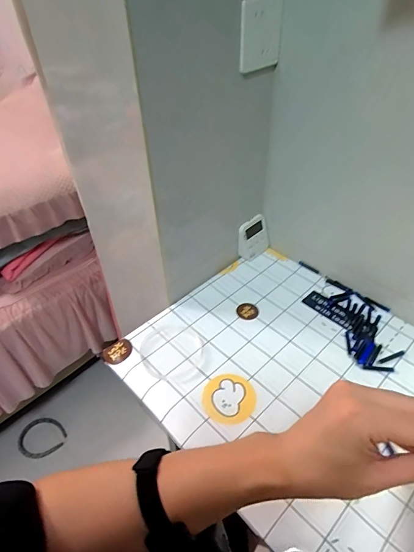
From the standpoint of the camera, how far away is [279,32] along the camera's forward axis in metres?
0.552

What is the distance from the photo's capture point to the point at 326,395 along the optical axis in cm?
29.7

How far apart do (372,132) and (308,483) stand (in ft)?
1.837

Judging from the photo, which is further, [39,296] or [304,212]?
[39,296]

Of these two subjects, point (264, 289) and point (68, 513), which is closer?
point (68, 513)

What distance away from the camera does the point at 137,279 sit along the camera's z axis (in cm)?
122.7

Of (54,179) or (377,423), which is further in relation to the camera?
(54,179)

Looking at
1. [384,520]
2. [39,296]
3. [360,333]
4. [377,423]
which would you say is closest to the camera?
[377,423]

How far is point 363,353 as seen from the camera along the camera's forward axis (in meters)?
0.580

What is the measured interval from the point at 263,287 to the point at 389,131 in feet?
1.118

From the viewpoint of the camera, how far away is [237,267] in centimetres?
74.8

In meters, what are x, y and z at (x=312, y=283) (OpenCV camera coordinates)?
(0.207, 0.015, 0.707)

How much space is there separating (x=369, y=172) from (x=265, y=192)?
19.7cm

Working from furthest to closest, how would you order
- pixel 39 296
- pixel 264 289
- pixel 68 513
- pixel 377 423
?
1. pixel 39 296
2. pixel 264 289
3. pixel 68 513
4. pixel 377 423

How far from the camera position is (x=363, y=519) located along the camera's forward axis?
16.40 inches

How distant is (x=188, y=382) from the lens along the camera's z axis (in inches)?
21.72

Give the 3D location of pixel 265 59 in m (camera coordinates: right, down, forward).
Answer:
(0.092, -0.336, 0.559)

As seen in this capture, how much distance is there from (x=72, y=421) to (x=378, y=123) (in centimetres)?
131.9

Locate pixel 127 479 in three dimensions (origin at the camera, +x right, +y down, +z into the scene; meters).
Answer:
(-0.070, 0.180, 0.318)

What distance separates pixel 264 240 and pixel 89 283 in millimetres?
599

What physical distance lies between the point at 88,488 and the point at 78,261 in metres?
0.920

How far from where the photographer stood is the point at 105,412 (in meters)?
1.349

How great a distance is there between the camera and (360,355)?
581 mm
